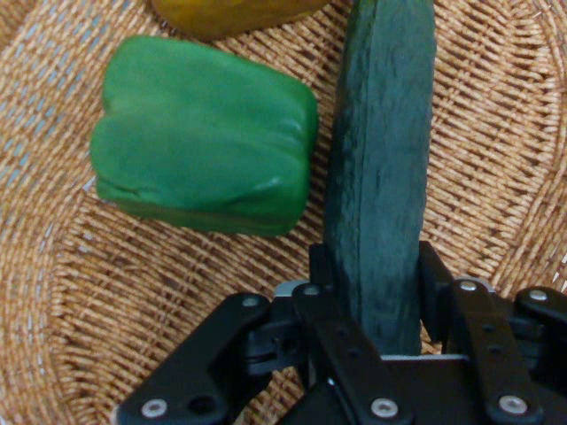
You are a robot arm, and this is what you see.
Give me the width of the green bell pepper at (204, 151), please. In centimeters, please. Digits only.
7.6
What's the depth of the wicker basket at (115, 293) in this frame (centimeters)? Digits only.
23.6
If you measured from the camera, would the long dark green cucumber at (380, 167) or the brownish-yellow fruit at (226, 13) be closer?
long dark green cucumber
